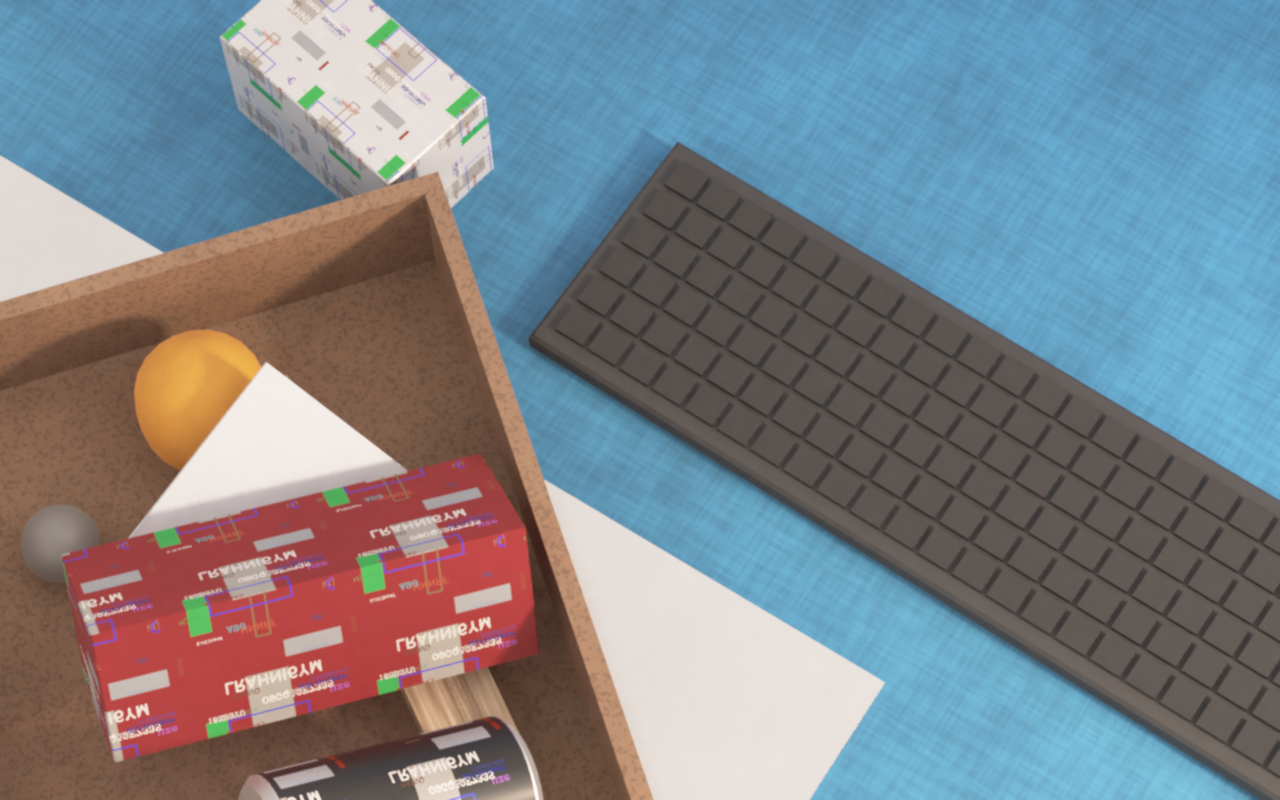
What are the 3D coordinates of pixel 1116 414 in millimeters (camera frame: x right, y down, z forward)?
(229, 7, 1654)

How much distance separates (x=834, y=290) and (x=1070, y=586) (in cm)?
19.0

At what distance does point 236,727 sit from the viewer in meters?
1.541

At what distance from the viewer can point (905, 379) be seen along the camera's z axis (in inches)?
65.36

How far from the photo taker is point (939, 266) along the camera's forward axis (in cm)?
170.3

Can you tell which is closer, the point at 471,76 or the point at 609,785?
the point at 609,785

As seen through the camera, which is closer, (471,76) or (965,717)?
(965,717)

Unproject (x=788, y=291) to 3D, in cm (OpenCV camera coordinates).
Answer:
(7.3, -5.3, 168.0)

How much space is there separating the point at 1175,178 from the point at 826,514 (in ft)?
0.847

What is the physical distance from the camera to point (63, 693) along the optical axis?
1615 mm

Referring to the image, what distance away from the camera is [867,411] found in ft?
5.436

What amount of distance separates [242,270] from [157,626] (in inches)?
8.53

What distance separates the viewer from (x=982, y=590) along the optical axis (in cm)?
161.9

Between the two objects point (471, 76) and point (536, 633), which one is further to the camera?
point (471, 76)

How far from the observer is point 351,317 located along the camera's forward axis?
5.547ft

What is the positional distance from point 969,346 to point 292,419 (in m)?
0.331

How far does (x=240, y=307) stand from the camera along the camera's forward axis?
168.1 centimetres
